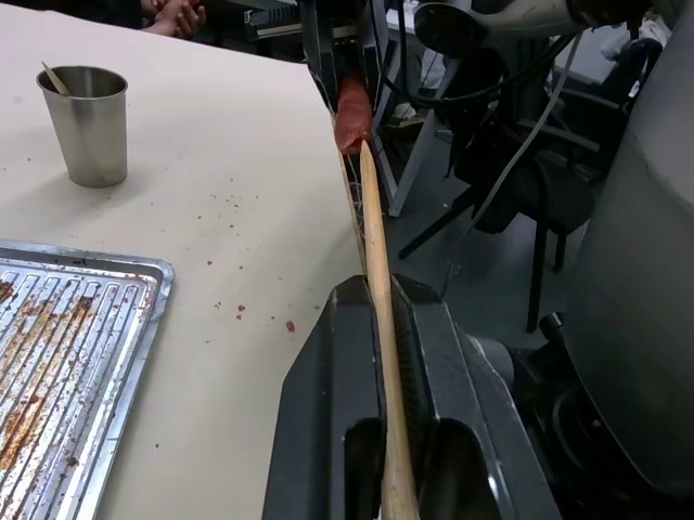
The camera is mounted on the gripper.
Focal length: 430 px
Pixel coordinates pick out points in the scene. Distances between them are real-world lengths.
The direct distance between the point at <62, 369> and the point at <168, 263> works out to ten centimetres.
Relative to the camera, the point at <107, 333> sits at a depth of twenty-seven centimetres.
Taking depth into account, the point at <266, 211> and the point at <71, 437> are twenty-four centimetres apart.
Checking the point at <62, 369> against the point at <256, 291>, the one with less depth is the point at <62, 369>.
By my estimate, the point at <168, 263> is thirty-one centimetres from the camera.
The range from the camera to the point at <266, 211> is forty centimetres.
